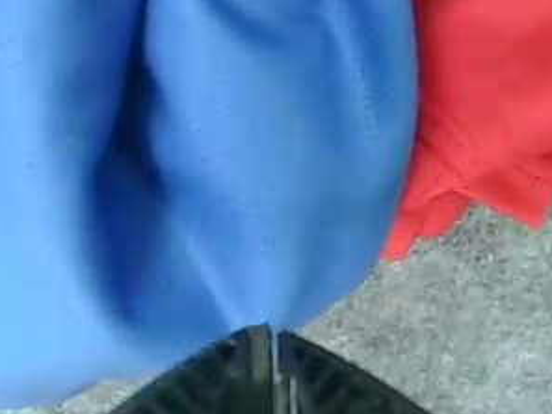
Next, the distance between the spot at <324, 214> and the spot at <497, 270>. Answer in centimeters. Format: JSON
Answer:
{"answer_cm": 8}
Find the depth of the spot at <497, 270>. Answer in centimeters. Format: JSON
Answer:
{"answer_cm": 21}
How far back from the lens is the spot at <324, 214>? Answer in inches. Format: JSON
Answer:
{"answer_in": 6}
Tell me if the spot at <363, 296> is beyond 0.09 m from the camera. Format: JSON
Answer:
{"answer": true}
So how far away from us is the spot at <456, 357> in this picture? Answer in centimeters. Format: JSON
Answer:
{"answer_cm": 22}
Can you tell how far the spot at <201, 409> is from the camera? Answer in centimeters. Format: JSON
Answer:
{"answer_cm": 11}
